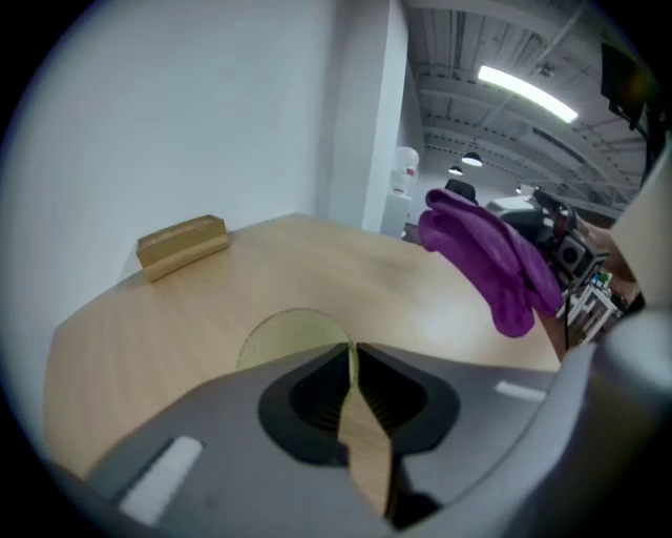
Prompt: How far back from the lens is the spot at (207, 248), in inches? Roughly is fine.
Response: ~13 inches

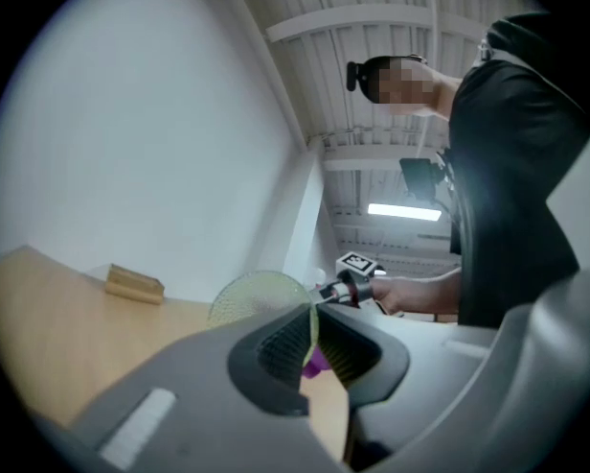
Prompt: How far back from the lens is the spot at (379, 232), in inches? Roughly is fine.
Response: ~124 inches

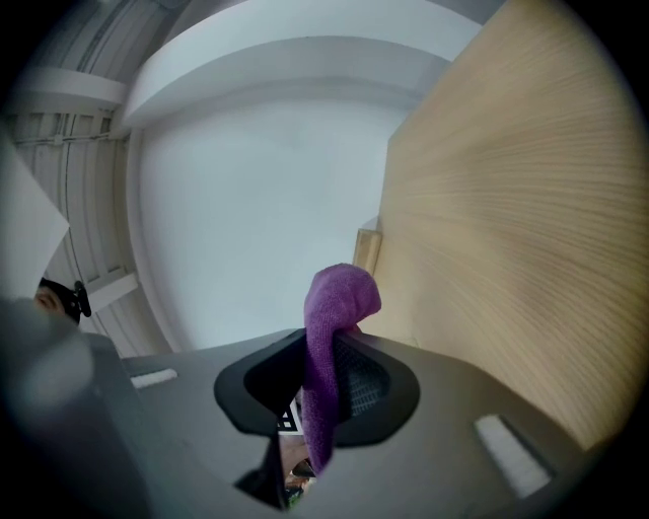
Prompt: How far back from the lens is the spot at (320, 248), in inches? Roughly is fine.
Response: ~29 inches

